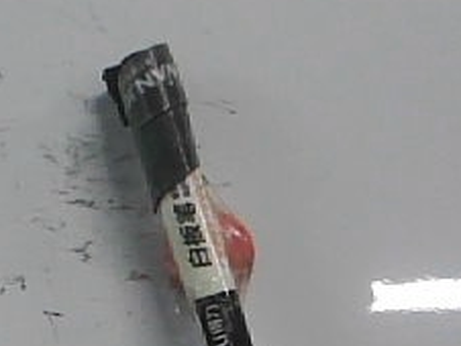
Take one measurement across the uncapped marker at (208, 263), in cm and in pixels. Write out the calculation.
Physical size ≈ 1.7 cm
Edge pixels: (177, 274), (229, 256)
Size in the image = √((229 − 177)² + (274 − 256)²) = 55 px
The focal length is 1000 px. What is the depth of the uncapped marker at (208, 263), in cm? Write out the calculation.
Distance = focal length × physical size ÷ size in the image = 1000 × 1.7 ÷ 55 = 30.9 cm
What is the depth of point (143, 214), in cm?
33.3
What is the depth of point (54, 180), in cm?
33.4
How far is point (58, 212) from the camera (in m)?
0.333
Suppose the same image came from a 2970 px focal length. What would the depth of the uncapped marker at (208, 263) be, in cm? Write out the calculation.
Distance = focal length × physical size ÷ size in the image = 2970 × 1.7 ÷ 55 = 91.8 cm
